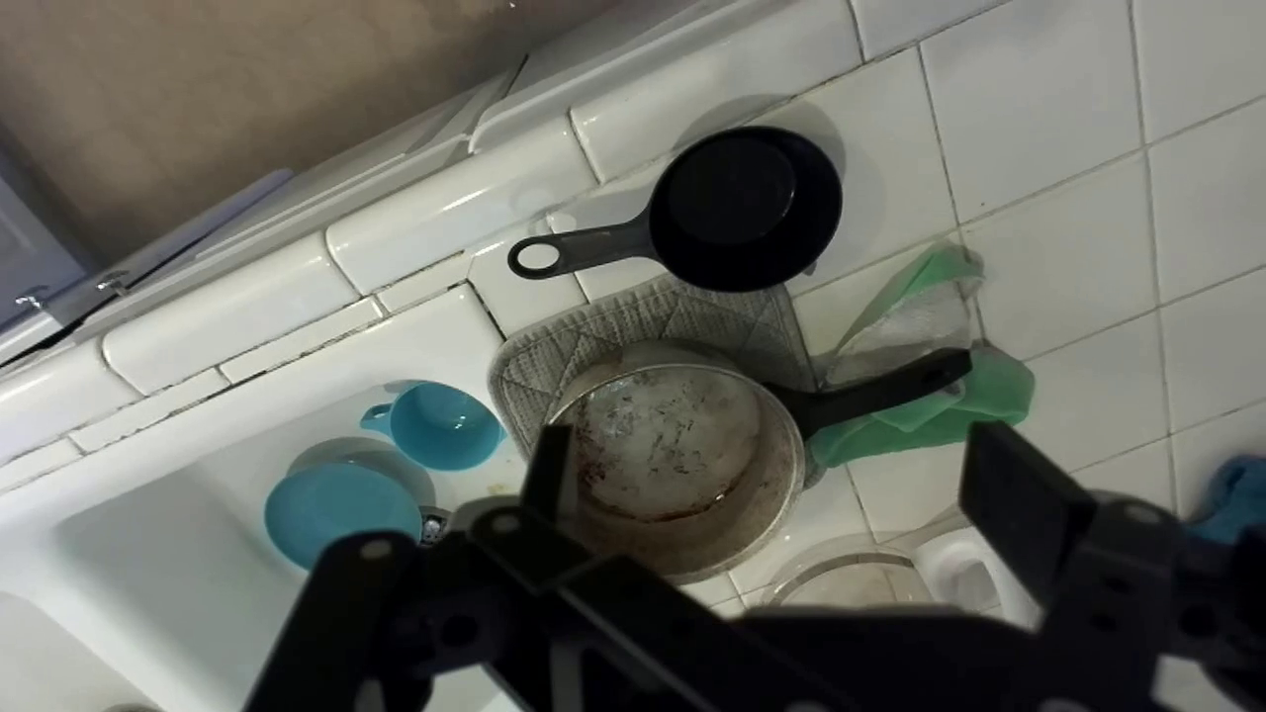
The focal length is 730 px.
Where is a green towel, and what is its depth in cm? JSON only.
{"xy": [912, 319], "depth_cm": 43.3}
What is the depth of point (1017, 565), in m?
0.137
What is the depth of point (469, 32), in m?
1.228
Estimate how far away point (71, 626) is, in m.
0.557
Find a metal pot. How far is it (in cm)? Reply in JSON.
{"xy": [687, 463], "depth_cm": 49.1}
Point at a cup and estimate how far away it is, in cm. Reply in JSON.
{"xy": [446, 431], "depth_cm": 64.9}
